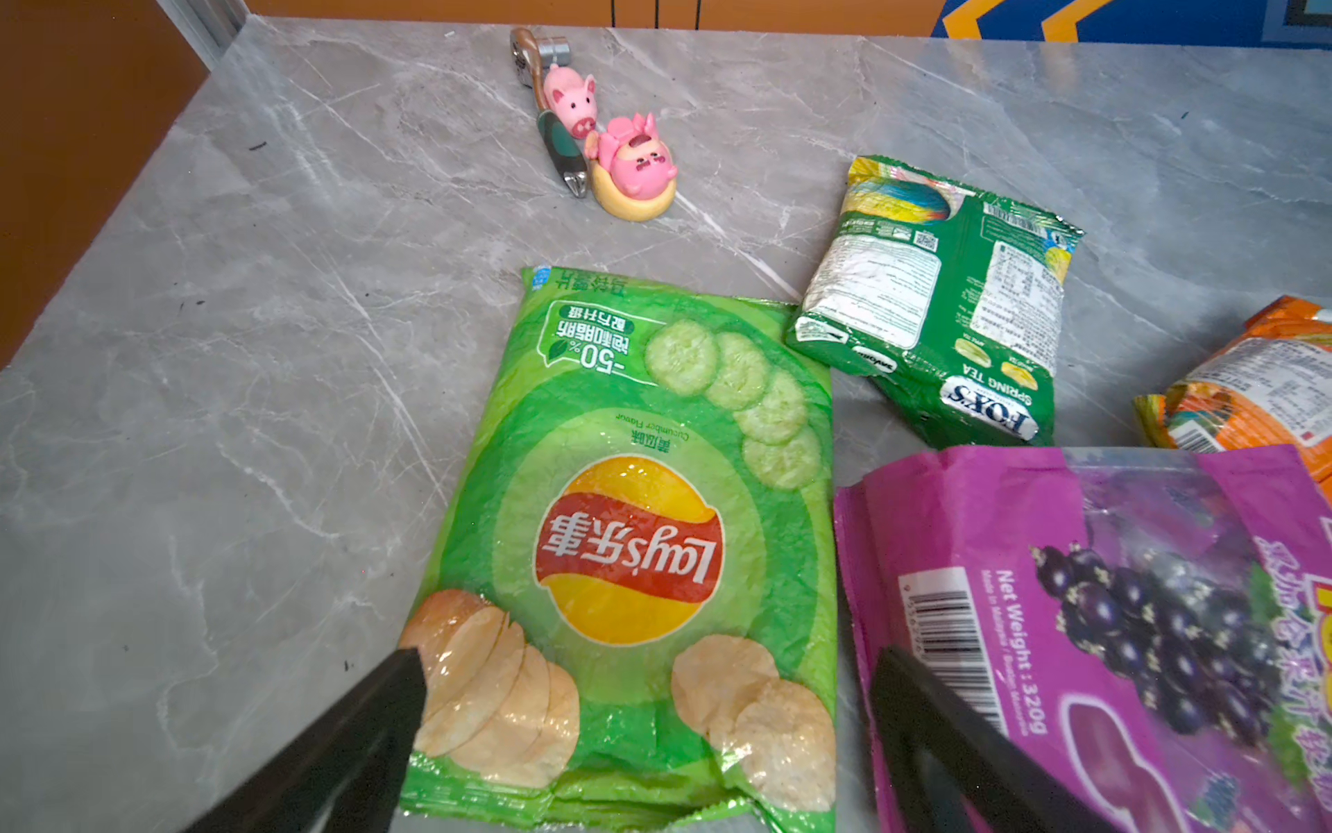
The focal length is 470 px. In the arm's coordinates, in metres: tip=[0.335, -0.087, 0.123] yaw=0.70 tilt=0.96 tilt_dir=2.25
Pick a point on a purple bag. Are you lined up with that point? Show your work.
Purple bag: at (1124, 634)
Going straight down, the gripper lands at: (639, 677)
Error right in the image ≈ 0.150 m
Error up in the image ≈ 0.010 m
Image right, in the arm's axes = (cos(yaw), sin(yaw)) = (cos(0.70), sin(0.70)) = (0.765, 0.644)
Image up, in the arm's axes = (-sin(yaw), cos(yaw)) = (-0.644, 0.765)
Move = error right * image right + error up * image up = 0.150 * (0.765, 0.644) + 0.010 * (-0.644, 0.765) = (0.108, 0.104) m
Goal = tip + move = (0.335, -0.087) + (0.108, 0.104) = (0.443, 0.017) m
Length of the move = sqrt(0.108^2 + 0.104^2) = 0.150 m
Lined up (within 0.02 m)? 0.150 >= 0.02, so no
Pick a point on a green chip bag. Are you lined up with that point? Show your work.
Green chip bag: at (633, 519)
Going straight down, the gripper lands at: (639, 677)
Error right in the image ≈ -0.003 m
Error up in the image ≈ 0.057 m
Image right, in the arm's axes = (cos(yaw), sin(yaw)) = (cos(0.70), sin(0.70)) = (0.765, 0.644)
Image up, in the arm's axes = (-sin(yaw), cos(yaw)) = (-0.644, 0.765)
Move = error right * image right + error up * image up = -0.003 * (0.765, 0.644) + 0.057 * (-0.644, 0.765) = (-0.039, 0.042) m
Goal = tip + move = (0.335, -0.087) + (-0.039, 0.042) = (0.296, -0.045) m
Length of the move = sqrt((-0.039)^2 + 0.042^2) = 0.057 m
Lined up (within 0.02 m)? 0.057 >= 0.02, so no
